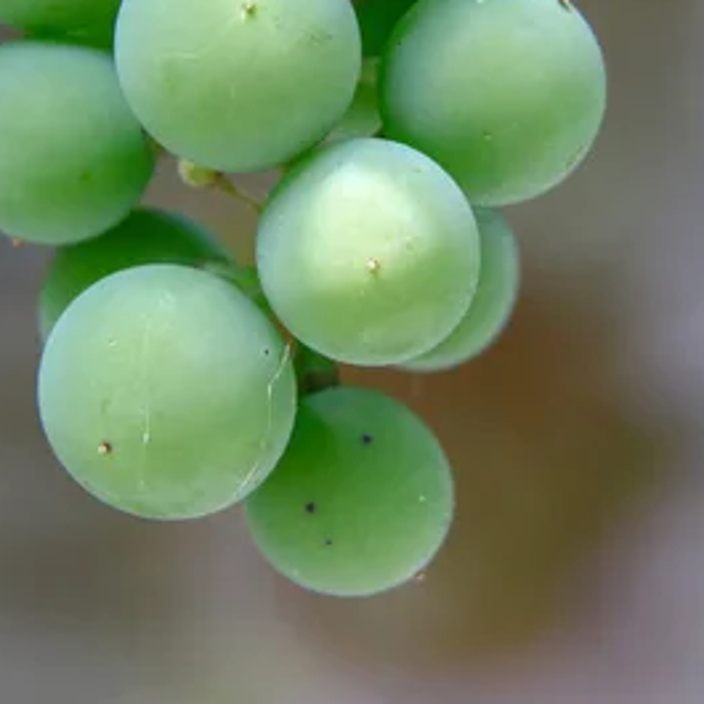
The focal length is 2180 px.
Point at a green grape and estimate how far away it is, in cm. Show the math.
Pixel: (166, 391)
Edge pixels: (62, 314), (269, 471)
Size in pixels = √((269 − 62)² + (471 − 314)²) = 260 px
Physical size ≈ 1.5 cm
Depth = focal length × physical size ÷ size in pixels = 2180 × 1.5 ÷ 260 = 12.6 cm
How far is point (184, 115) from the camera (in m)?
0.125
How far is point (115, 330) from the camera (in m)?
0.126
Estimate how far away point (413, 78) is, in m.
0.133
